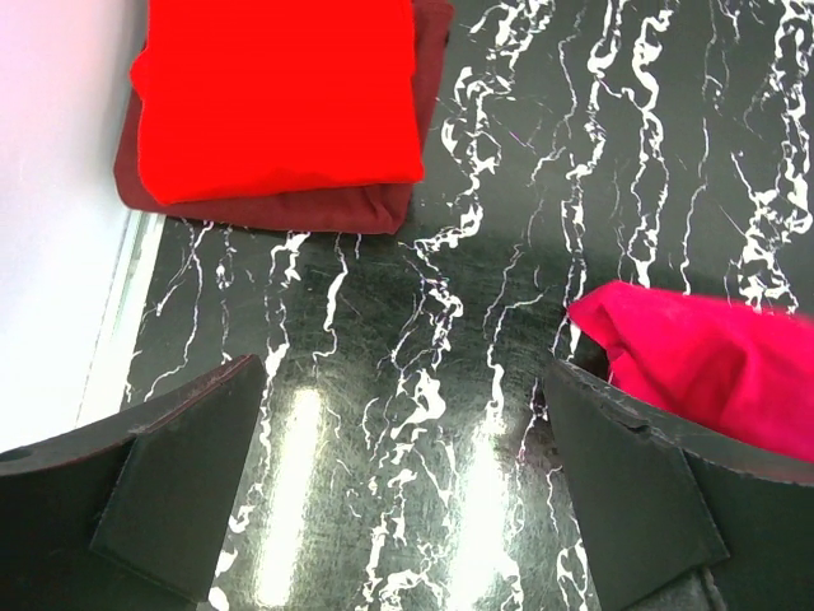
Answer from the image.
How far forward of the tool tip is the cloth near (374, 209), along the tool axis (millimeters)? roughly 211 millimeters
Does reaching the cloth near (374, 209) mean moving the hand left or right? left
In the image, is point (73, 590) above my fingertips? no
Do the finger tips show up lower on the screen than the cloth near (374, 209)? yes
